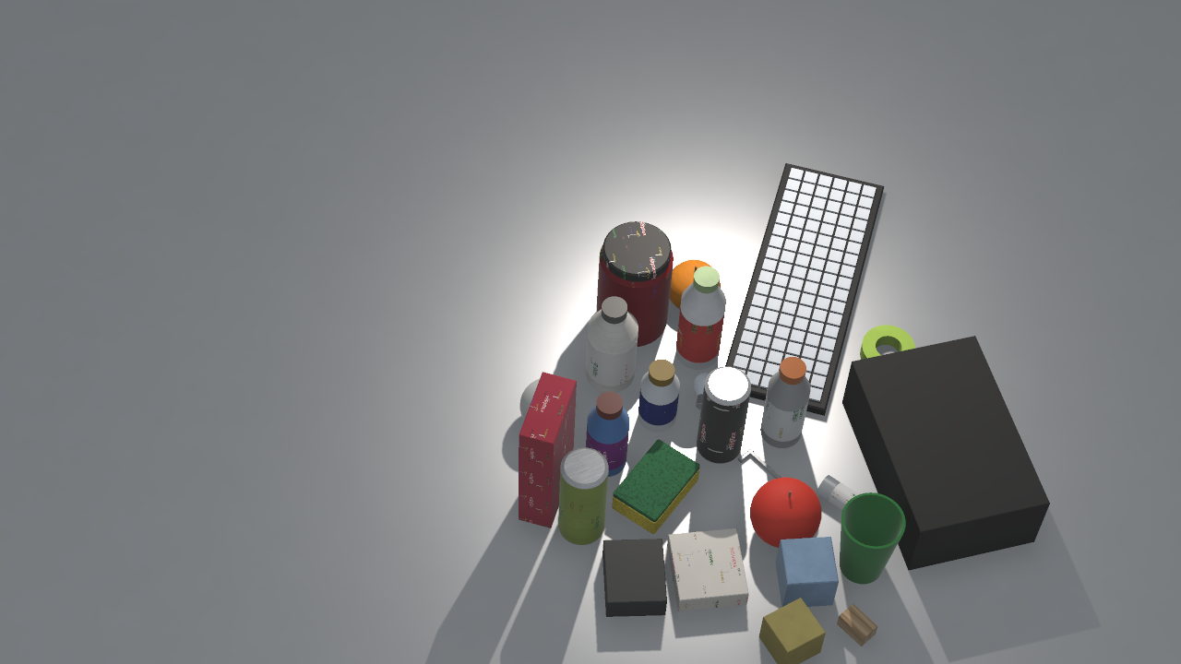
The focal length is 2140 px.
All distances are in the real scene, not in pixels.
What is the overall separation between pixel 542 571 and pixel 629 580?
10.7 cm

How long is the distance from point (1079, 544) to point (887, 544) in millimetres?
269

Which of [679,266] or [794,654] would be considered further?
[679,266]

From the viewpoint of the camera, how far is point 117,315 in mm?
2604

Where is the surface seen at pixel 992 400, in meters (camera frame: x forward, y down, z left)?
(2.465, 0.079, -0.463)

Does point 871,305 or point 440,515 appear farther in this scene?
point 871,305

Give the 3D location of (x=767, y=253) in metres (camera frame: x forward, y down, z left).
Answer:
(2.667, -0.098, -0.220)

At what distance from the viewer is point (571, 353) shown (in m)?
2.592

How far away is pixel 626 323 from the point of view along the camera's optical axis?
247.8 centimetres

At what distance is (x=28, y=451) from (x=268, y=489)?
28.7 cm

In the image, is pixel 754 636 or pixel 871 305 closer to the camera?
pixel 754 636

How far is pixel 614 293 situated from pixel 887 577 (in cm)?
45.7

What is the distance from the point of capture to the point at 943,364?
2.491 m

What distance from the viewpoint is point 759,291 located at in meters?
2.633

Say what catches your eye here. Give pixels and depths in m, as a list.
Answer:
- box (945, 451): 2.423 m

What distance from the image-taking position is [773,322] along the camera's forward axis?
260.7 cm

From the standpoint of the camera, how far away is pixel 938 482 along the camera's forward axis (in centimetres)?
239.9

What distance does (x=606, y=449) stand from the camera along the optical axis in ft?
8.020
